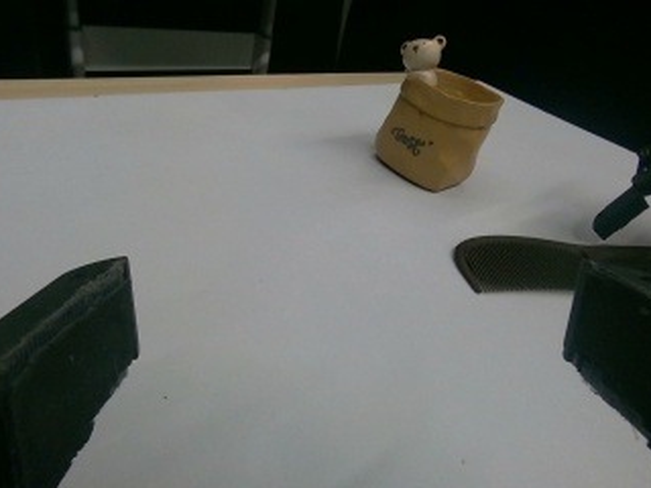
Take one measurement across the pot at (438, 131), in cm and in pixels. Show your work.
Real span ~ 7.6 cm
Opposite edges: (396, 95), (485, 136)
Apparent span = sqrt((485 - 396)**2 + (136 - 95)**2) = 98 px
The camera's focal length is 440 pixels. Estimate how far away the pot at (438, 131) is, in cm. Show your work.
Distance = focal length * real span / apparent span = 440 * 7.6 / 98 = 34.1 cm
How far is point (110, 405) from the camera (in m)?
0.167
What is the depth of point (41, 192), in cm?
25.8
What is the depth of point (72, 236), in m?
0.234
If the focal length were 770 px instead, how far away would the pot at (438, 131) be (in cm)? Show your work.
Distance = focal length * real span / apparent span = 770 * 7.6 / 98 = 59.7 cm
